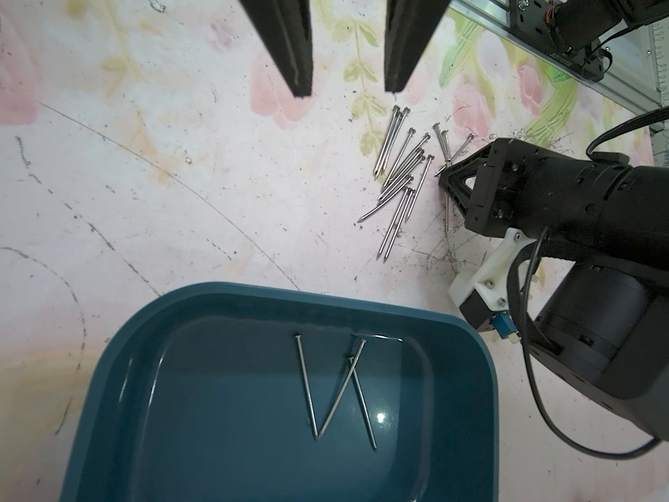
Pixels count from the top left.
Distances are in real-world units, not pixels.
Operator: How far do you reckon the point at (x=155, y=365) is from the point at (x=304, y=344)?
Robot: 97 mm
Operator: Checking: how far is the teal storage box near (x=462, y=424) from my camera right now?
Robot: 231 mm
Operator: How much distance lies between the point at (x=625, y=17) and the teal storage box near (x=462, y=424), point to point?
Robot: 501 mm
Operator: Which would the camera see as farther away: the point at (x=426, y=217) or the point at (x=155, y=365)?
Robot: The point at (x=426, y=217)
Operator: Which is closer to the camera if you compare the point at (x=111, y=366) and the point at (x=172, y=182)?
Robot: The point at (x=111, y=366)
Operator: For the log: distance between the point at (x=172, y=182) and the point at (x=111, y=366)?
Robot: 124 mm
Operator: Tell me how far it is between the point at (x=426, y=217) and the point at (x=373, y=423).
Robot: 182 mm
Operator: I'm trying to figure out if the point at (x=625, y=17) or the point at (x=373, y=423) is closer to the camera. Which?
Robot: The point at (x=373, y=423)
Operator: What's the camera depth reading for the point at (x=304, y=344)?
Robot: 235 mm
